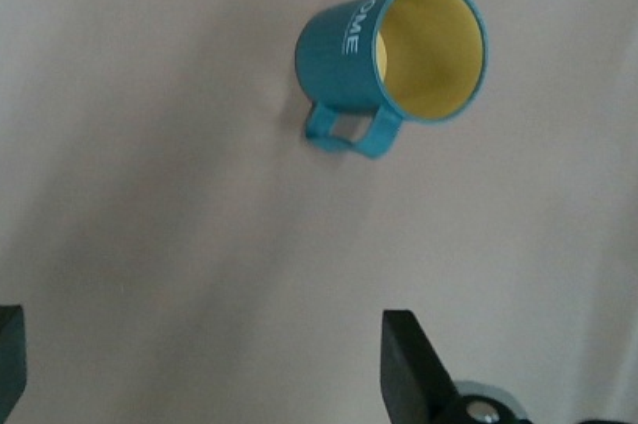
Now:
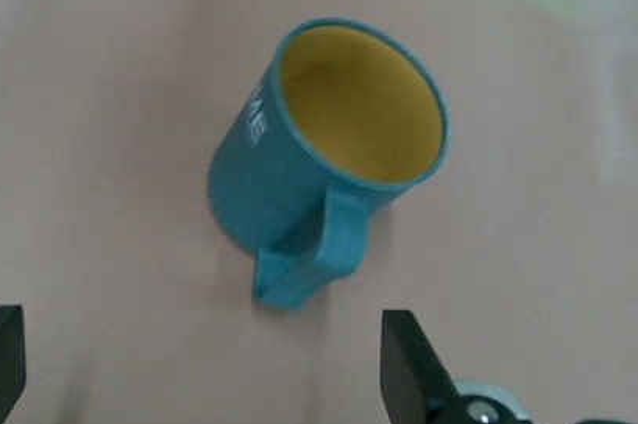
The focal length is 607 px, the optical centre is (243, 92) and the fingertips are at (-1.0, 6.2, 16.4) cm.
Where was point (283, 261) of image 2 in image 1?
[333, 116]
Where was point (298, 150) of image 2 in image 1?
[372, 76]
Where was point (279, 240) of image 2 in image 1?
[334, 105]
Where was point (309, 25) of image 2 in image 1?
out of view
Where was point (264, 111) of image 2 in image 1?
[360, 37]
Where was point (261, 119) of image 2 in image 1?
[355, 41]
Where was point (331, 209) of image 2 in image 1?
[378, 120]
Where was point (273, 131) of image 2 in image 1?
[360, 55]
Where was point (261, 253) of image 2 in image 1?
[319, 104]
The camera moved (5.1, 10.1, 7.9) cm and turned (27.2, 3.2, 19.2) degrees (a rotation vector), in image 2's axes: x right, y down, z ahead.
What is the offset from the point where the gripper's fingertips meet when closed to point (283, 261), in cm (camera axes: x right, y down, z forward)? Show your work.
In image 1: (333, 116)
Lens distortion: small
Without the rotation = (333, 116) rotated by (-27.2, -3.2, -19.2) degrees = (364, 395)
Parallax in y = 395 − 261 = 134 px
Pixels from centre = 395 − 92 = 303 px
Depth = (focal length × move down − pixels from centre × move ahead) ÷ parallax = (607 × 10.1 − 303 × 7.9) ÷ 134 = (6130.7 − 2393.7) ÷ 134 = 3737 ÷ 134 = 27.9 cm
Right of the camera = (x − centre x) × depth ÷ focal length = (283 − 243) × 27.9 ÷ 607 = 1.8 cm
Down from the camera = (y − centre y) × depth ÷ focal length = (261 − 92) × 27.9 ÷ 607 = 7.8 cm
From the fingertips = (right, down, depth) − fingertips = (1.8, 7.8, 27.9) − (-1.0, 6.2, 16.4) = (2.8, 1.6, 11.5) cm
Would closing now pinch that exact spot? no
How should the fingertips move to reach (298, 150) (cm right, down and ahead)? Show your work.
In image 1: (372, 76)
Lens distortion: small
Without the rotation = (372, 76) rotated by (-27.2, -3.2, -19.2) degrees = (385, 334)
Parallax in y = 334 − 150 = 184 px
Pixels from centre = 334 − 92 = 242 px
Depth = (focal length × move down − pixels from centre × move ahead) ÷ parallax = (607 × 10.1 − 242 × 7.9) ÷ 184 = (6130.7 − 1911.8) ÷ 184 = 4218.9 ÷ 184 = 22.9 cm
Right of the camera = (x − centre x) × depth ÷ focal length = (298 − 243) × 22.9 ÷ 607 = 2.1 cm
Down from the camera = (y − centre y) × depth ÷ focal length = (150 − 92) × 22.9 ÷ 607 = 2.2 cm
From the fingertips = (right, down, depth) − fingertips = (2.1, 2.2, 22.9) − (-1.0, 6.2, 16.4) = (3.1, -4.0, 6.5) cm
Would closing now pinch that exact spot? no
